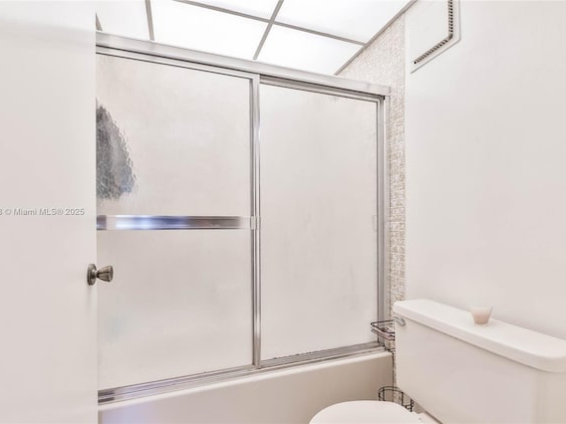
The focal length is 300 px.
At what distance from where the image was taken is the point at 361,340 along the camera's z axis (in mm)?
1595

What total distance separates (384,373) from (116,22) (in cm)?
215

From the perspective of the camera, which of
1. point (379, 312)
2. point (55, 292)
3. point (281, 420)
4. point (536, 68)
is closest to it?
point (55, 292)

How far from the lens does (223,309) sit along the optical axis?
133 cm

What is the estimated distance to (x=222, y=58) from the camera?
4.23 feet

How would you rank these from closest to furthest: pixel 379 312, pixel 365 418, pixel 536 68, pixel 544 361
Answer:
1. pixel 544 361
2. pixel 536 68
3. pixel 365 418
4. pixel 379 312

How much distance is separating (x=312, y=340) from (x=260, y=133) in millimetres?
1036

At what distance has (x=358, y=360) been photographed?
1454 millimetres

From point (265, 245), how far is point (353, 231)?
19.0 inches

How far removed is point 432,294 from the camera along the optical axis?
1.31 metres

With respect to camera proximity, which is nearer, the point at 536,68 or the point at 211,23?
the point at 536,68

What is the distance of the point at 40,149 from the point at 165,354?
1.03 m

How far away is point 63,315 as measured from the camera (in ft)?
1.93

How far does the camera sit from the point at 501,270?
3.40 feet

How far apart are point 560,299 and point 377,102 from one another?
45.9 inches

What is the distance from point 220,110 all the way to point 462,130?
3.22 feet

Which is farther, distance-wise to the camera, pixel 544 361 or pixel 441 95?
pixel 441 95

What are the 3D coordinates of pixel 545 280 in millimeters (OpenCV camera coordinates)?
(773, 201, 913)

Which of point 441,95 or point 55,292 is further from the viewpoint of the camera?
point 441,95

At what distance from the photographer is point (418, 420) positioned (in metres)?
1.07

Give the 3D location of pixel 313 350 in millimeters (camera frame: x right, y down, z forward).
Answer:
(149, 687, 1500)

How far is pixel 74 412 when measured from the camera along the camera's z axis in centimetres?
64

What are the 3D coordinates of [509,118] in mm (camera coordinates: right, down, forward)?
(740, -305, 1009)
